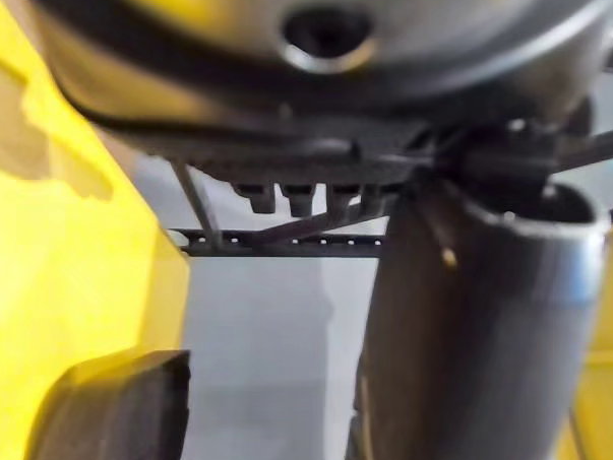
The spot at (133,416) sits 21.9 cm from the camera.
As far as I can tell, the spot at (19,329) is 17.3 cm from the camera.
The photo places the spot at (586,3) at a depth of 4.0 cm.
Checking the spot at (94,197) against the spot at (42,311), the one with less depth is the spot at (42,311).
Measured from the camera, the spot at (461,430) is 5.1 cm away.
